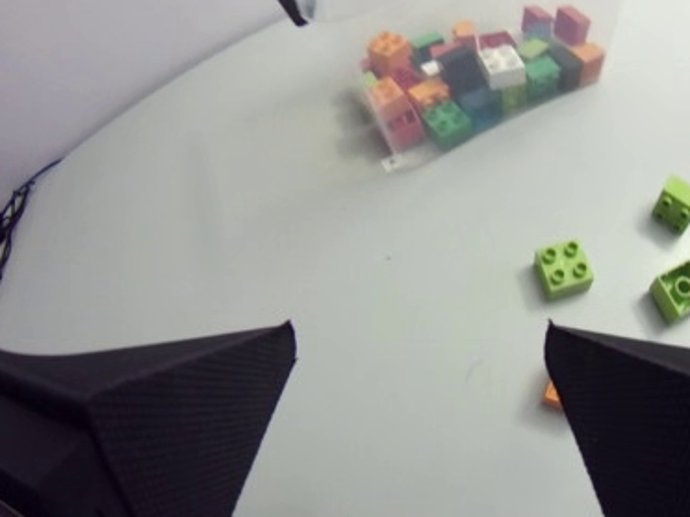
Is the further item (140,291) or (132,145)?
(132,145)

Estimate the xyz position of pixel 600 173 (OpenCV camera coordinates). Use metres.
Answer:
(0.201, -0.066, 0.284)

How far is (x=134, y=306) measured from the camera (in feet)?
1.231

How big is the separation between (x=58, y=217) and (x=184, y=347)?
58.7 centimetres

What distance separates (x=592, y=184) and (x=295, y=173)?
0.260 metres

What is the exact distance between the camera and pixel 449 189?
323 millimetres

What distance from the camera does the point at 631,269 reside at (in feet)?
0.799

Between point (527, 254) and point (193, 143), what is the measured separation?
1.277 feet

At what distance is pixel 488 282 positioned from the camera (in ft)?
0.908

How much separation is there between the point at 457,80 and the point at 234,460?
280mm

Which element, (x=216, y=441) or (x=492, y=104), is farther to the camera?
(x=492, y=104)

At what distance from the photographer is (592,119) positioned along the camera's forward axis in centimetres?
31.0

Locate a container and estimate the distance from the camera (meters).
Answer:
(473,69), 0.273 meters

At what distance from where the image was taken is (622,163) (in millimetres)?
281

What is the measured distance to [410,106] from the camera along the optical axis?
288 millimetres

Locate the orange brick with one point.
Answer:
[553, 397]

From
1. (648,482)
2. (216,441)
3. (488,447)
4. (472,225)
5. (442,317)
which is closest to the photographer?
(648,482)

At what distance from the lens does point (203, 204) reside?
1.340ft

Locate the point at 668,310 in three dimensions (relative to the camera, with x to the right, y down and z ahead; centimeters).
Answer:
(20.4, 3.8, 20.9)
